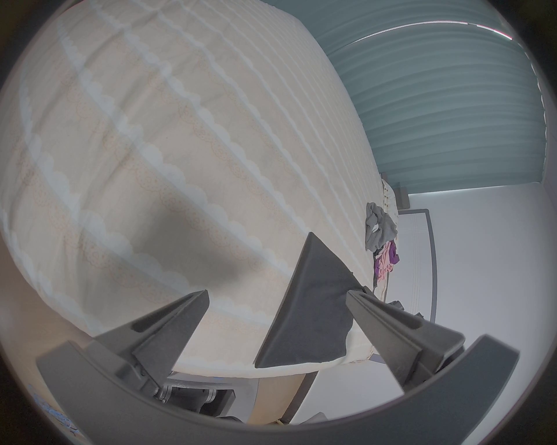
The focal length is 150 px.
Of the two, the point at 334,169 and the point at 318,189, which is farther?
the point at 334,169

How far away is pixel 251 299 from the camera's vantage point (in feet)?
0.558

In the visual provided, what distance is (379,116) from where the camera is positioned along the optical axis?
1.035 m

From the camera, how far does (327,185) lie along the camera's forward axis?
0.330 m

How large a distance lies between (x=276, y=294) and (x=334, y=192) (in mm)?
278

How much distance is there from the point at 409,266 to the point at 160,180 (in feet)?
5.326

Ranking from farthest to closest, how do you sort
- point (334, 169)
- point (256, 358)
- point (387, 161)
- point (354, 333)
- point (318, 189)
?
point (387, 161), point (354, 333), point (334, 169), point (318, 189), point (256, 358)

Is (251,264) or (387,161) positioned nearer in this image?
(251,264)

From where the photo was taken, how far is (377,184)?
0.994 meters

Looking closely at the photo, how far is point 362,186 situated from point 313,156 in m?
0.419

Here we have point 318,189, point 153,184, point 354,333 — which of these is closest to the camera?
point 153,184

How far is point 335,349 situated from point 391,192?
140.4 cm

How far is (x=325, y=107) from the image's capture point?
392 millimetres

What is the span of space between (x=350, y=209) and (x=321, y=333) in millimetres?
352

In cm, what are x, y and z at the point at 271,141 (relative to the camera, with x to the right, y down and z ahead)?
(-1.0, -12.2, 20.9)

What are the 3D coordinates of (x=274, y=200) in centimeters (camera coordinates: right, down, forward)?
(-0.5, -3.2, 20.8)

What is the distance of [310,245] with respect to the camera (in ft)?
0.827

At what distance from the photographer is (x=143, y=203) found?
0.323 ft

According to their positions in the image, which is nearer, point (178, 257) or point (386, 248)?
point (178, 257)

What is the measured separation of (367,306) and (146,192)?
0.179 meters

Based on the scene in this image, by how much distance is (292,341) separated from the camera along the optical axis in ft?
0.661

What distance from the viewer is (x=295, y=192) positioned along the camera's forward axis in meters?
0.243

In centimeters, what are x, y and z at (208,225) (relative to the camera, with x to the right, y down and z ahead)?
(-6.8, 0.3, 14.1)
